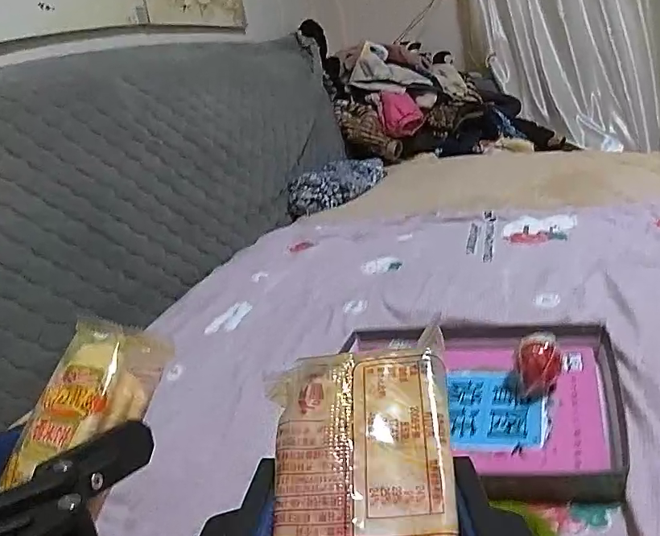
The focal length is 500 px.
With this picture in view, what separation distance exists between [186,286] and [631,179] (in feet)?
3.76

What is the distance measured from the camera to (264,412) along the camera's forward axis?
54.3 centimetres

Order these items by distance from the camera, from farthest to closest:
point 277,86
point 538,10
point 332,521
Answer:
1. point 538,10
2. point 277,86
3. point 332,521

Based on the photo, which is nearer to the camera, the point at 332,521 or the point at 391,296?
the point at 332,521

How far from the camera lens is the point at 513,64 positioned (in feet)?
7.75

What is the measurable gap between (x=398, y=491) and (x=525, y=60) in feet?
8.83

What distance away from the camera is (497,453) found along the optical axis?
0.40 metres

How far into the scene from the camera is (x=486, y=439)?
1.385 ft

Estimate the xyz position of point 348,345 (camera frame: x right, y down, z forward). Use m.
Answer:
(0.023, 0.094, 0.598)

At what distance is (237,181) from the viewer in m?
1.30

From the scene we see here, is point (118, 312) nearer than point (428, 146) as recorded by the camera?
Yes

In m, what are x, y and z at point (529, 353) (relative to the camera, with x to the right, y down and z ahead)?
(0.196, 0.081, 0.454)

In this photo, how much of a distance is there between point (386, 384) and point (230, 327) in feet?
2.24

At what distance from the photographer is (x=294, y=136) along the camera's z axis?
63.08 inches

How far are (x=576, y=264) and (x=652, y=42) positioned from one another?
2.26 metres

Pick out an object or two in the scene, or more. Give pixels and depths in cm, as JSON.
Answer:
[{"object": "dark-rimmed tray", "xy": [619, 418], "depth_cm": 37.0}, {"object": "red wrapped sweet", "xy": [540, 367], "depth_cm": 44.2}]

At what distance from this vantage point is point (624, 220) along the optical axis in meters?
0.82

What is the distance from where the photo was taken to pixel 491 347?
552mm
